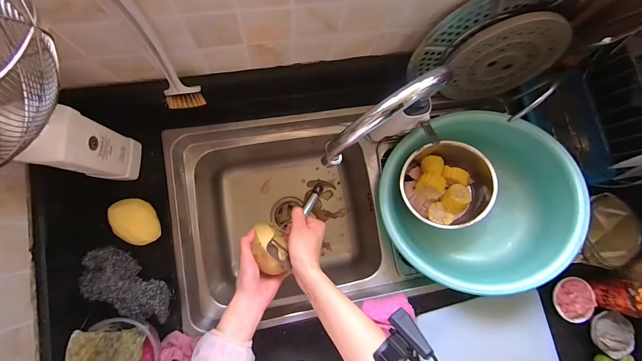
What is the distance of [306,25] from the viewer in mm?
438

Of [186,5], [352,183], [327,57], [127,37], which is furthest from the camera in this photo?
[352,183]

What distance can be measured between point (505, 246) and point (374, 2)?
57.7 cm

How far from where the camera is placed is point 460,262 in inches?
26.14

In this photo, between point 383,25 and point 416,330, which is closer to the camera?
point 416,330

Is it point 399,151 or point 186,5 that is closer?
point 186,5

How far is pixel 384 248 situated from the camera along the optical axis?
664 mm

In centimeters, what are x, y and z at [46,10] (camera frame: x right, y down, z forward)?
(-32.3, -20.0, 34.1)

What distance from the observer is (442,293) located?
2.029 feet

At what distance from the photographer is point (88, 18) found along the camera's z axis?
357mm

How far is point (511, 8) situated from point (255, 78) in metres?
0.460

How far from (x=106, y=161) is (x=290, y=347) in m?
0.472

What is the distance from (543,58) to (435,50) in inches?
8.88

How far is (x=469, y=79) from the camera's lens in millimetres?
605

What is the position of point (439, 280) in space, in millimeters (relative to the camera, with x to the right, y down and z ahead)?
(230, 195, 563)

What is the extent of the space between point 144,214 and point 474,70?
27.25 inches

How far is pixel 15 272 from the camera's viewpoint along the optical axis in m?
0.421

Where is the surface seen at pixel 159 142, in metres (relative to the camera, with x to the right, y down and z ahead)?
(-0.333, -0.077, 0.597)

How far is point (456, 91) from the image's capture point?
686 millimetres

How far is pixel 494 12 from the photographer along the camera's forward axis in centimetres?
46.5

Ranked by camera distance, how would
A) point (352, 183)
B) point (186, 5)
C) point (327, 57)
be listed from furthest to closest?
point (352, 183)
point (327, 57)
point (186, 5)

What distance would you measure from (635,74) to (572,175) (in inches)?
7.51

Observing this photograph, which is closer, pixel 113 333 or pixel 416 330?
pixel 416 330
